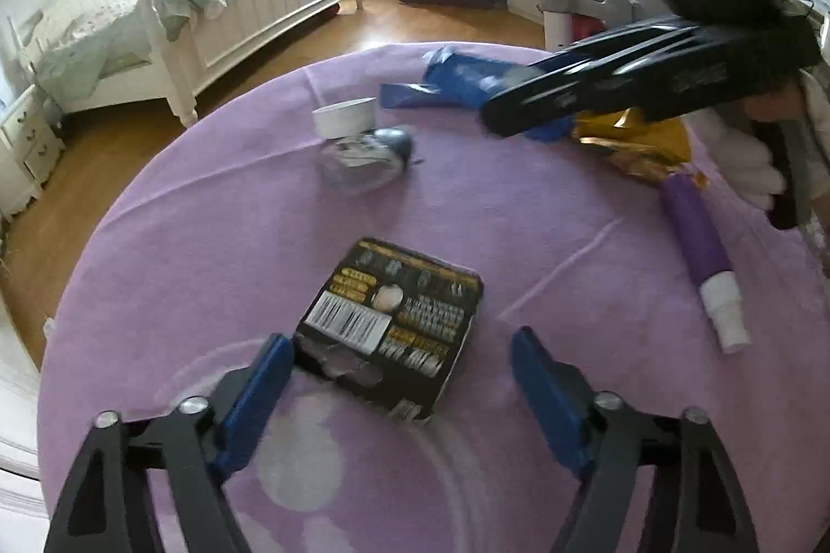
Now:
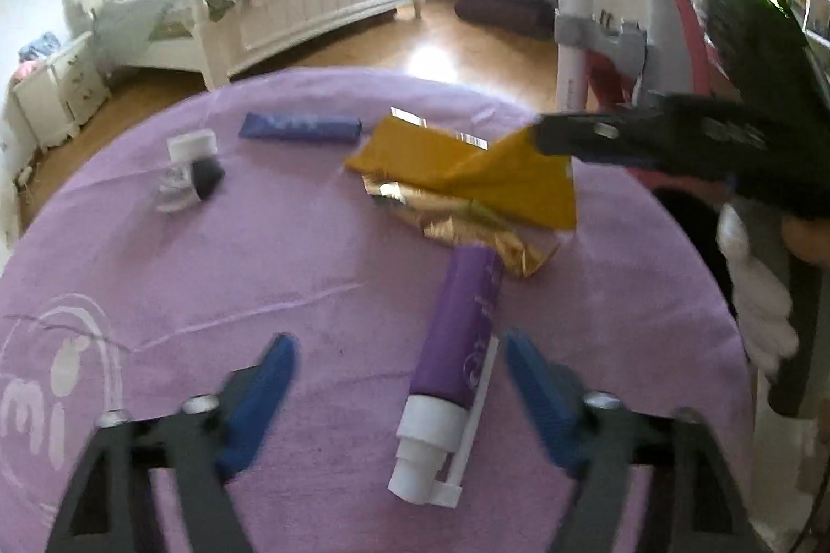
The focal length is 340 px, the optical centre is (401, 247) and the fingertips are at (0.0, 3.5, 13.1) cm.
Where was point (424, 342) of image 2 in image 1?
[681, 249]
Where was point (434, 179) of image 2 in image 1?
[612, 131]
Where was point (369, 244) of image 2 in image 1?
[601, 187]
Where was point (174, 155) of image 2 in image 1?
[325, 129]
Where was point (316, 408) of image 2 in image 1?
[657, 321]
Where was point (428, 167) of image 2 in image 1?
[602, 121]
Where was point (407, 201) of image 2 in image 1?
[616, 148]
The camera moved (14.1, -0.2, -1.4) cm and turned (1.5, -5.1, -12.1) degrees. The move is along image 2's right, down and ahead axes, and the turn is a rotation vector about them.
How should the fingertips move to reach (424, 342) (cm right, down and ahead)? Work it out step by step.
In image 1: (681, 249)
Lens distortion: too large to triangulate
Estimated depth ≈ 13.4 cm
Right of the camera ≈ 0.9 cm
Down from the camera ≈ 3.9 cm
From the fingertips = (right, down, depth) - fingertips = (0.9, 3.9, 13.4) - (0.0, 3.5, 13.1) = (0.9, 0.4, 0.3) cm
Would closing now pinch that exact spot? yes
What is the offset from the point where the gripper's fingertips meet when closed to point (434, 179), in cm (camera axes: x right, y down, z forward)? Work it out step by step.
In image 1: (612, 131)
Lens distortion: too large to triangulate
Estimated depth ≈ 17.6 cm
Right of the camera = (x - centre x) · depth / focal length = (434 - 401) · 17.6 / 340 = 1.7 cm
Down from the camera = (y - centre y) · depth / focal length = (179 - 247) · 17.6 / 340 = -3.5 cm
From the fingertips = (right, down, depth) - fingertips = (1.7, -3.5, 17.6) - (0.0, 3.5, 13.1) = (1.7, -7.0, 4.5) cm
Would closing now pinch that exact spot? no
